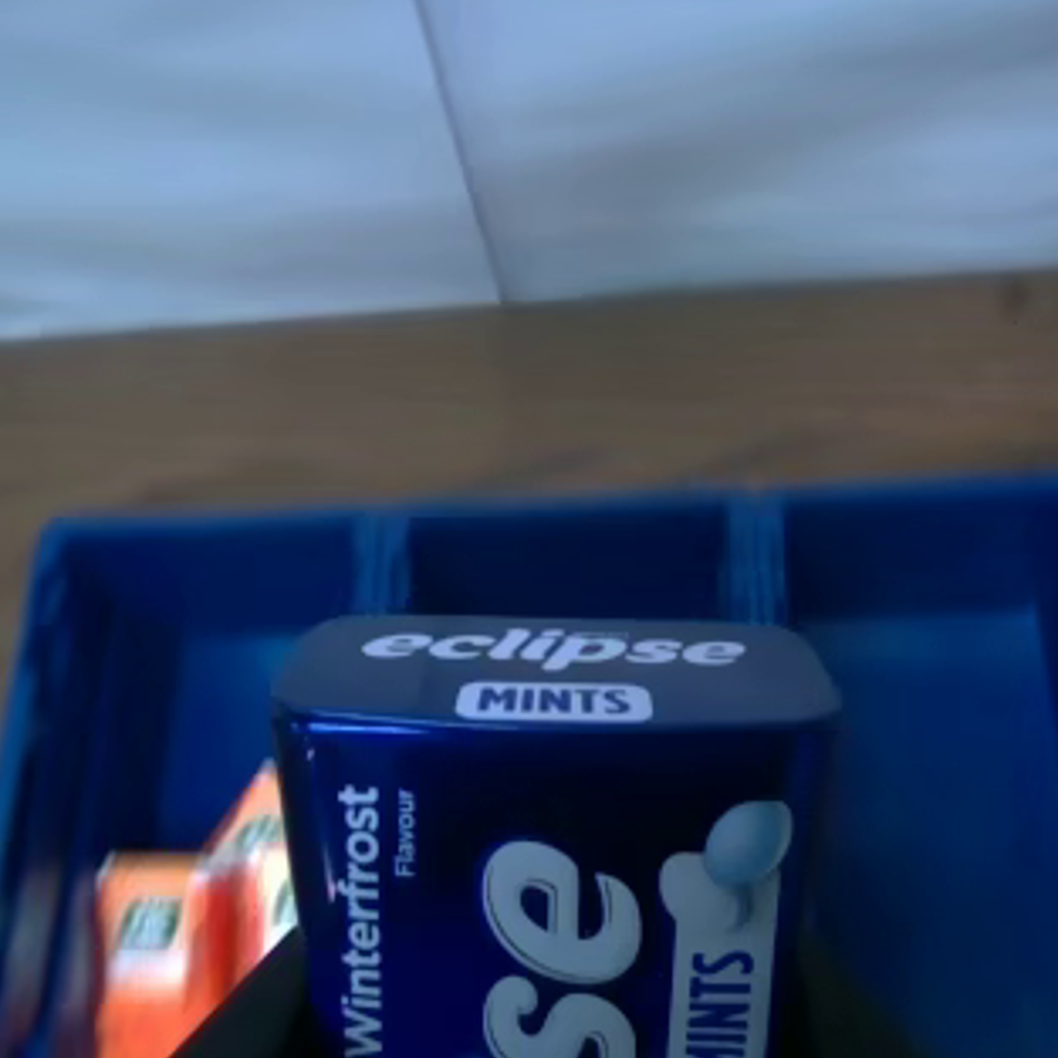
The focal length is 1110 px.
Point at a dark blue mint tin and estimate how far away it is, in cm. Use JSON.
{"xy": [556, 772], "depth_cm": 6.2}
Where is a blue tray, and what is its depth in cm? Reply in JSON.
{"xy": [1029, 887], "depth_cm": 31.4}
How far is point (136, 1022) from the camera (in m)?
0.300
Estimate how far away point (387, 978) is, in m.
0.067
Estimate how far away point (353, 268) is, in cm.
39.3
